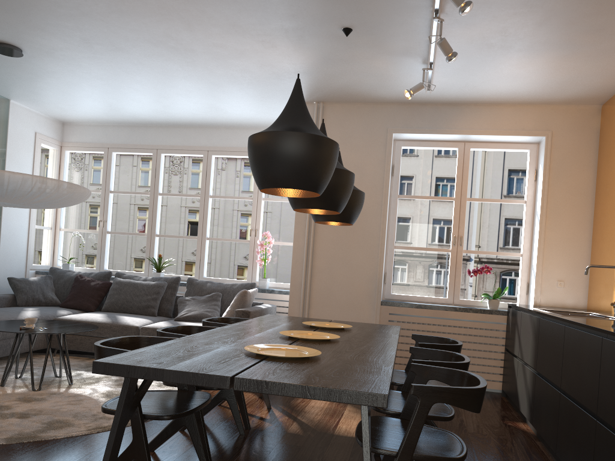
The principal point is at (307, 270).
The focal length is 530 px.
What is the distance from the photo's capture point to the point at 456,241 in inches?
213

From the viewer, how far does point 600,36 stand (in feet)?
11.8

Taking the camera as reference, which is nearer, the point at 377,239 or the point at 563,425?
the point at 563,425

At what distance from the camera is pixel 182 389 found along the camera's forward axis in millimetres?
2753

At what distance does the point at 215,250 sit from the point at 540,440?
6065 cm

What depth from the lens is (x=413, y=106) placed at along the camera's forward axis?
5.27 metres

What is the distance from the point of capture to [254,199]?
6547 mm

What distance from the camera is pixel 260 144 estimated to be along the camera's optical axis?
2.24 meters

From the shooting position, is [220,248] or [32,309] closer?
[32,309]

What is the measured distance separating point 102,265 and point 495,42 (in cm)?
534

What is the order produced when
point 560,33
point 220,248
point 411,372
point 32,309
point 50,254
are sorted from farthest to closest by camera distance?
point 220,248
point 50,254
point 32,309
point 560,33
point 411,372

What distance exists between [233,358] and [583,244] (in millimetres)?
4013

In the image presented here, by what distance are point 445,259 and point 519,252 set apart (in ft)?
24.0

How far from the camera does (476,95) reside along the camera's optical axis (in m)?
4.91

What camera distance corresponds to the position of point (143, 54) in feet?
14.8

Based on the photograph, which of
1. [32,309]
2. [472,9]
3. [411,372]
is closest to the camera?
[411,372]

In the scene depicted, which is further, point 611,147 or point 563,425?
point 611,147

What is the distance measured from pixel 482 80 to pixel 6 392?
452 cm

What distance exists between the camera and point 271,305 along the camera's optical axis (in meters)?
5.86

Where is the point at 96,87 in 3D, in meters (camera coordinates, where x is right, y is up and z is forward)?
(-2.17, 1.88, 5.46)

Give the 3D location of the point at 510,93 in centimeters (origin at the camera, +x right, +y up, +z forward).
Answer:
(183, 160, 480)

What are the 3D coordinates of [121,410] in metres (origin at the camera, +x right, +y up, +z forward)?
(-0.72, -0.54, 2.05)

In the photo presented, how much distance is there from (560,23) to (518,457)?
9.17 feet
